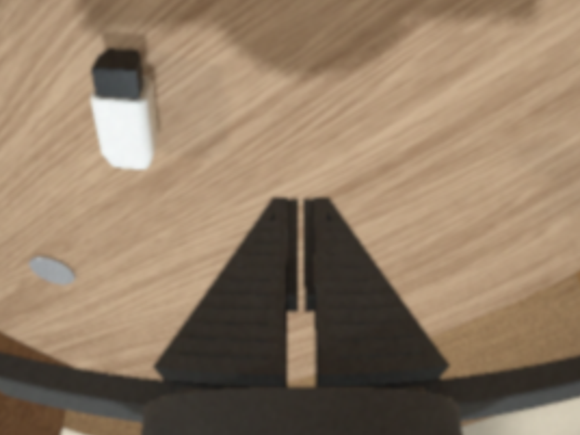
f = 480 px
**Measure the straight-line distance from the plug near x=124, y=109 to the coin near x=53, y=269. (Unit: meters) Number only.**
0.138

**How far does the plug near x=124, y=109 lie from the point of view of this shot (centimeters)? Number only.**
13.4

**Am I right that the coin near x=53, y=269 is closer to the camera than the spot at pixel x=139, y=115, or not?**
no

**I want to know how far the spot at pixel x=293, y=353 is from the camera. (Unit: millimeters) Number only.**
318

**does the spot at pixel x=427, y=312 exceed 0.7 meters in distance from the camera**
no

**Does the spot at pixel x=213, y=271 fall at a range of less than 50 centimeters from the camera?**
yes

